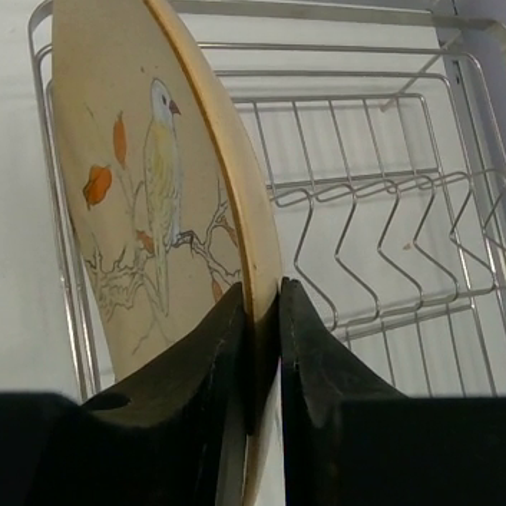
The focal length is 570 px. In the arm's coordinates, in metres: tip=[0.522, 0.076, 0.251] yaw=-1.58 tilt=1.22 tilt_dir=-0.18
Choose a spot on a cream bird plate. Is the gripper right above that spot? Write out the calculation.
Cream bird plate: at (148, 201)
Going straight down, the gripper lands at: (266, 292)
Gap right in the picture: about -0.022 m
Gap up in the picture: about 0.042 m
Picture right, in the arm's axes = (cos(yaw), sin(yaw)) = (cos(-1.58), sin(-1.58)) = (-0.009, -1.000)
Picture up, in the arm's axes = (-sin(yaw), cos(yaw)) = (1.000, -0.009)
Move = gap right * picture right + gap up * picture up = -0.022 * (-0.009, -1.000) + 0.042 * (1.000, -0.009) = (0.042, 0.022) m
Target = tip + move = (0.522, 0.076) + (0.042, 0.022) = (0.564, 0.098) m
Length of the move = sqrt(0.042^2 + 0.022^2) = 0.047 m
Lined up (within 0.02 m)? 0.047 >= 0.02, so no
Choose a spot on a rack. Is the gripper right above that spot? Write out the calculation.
Rack: at (397, 201)
Going straight down, the gripper lands at: (266, 292)
Gap right in the picture: about 0.200 m
Gap up in the picture: about 0.122 m
Picture right, in the arm's axes = (cos(yaw), sin(yaw)) = (cos(-1.58), sin(-1.58)) = (-0.009, -1.000)
Picture up, in the arm's axes = (-sin(yaw), cos(yaw)) = (1.000, -0.009)
Move = gap right * picture right + gap up * picture up = 0.200 * (-0.009, -1.000) + 0.122 * (1.000, -0.009) = (0.120, -0.201) m
Target = tip + move = (0.522, 0.076) + (0.120, -0.201) = (0.642, -0.125) m
Length of the move = sqrt(0.120^2 + (-0.201)^2) = 0.234 m
Lined up (within 0.02 m)? 0.234 >= 0.02, so no
